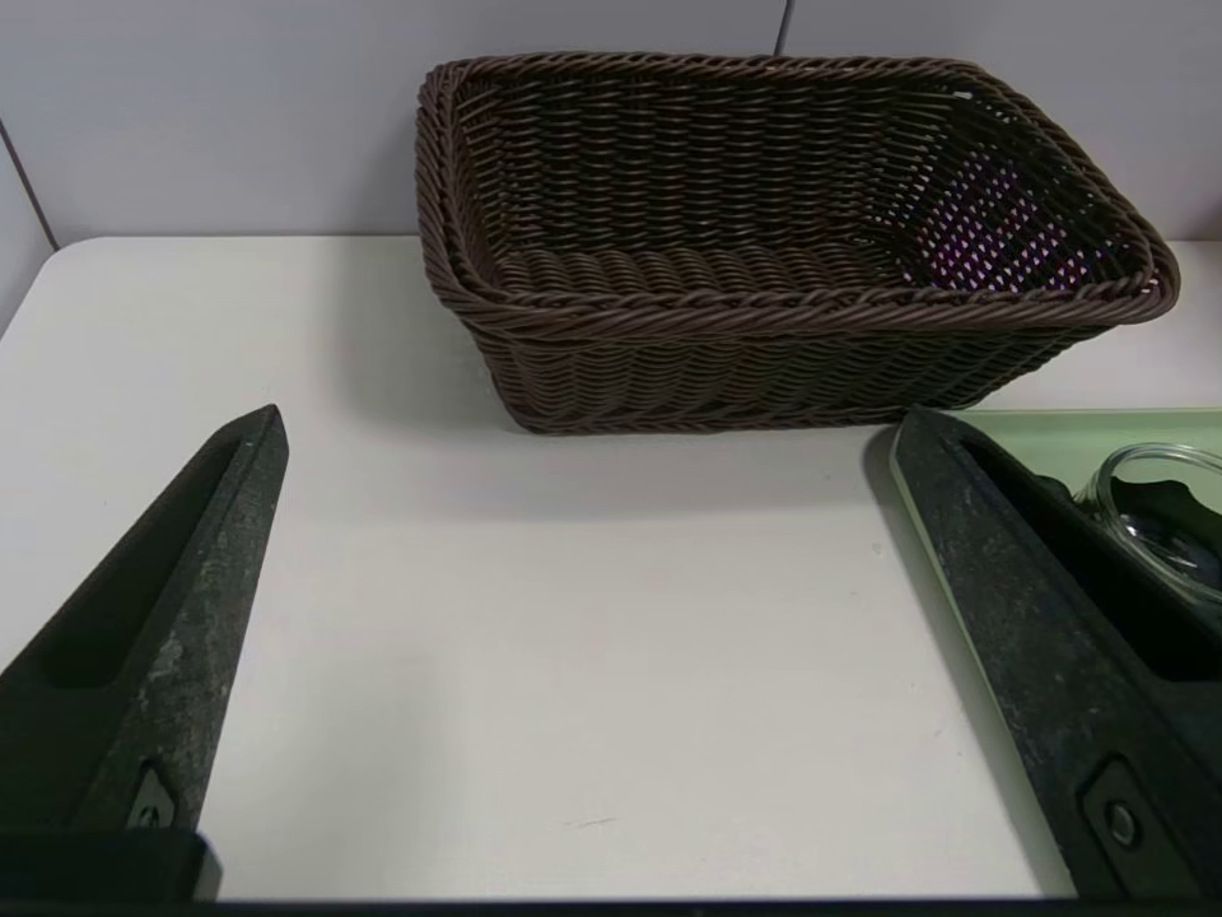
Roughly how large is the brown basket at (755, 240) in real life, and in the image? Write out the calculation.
Real size ≈ 29.6 cm
Edge pixels: (423, 245), (1154, 232)
Apparent size = √((1154 − 423)² + (245 − 232)²) = 731 px
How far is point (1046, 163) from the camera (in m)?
0.376
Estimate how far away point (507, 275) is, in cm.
44.4
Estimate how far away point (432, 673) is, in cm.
30.4
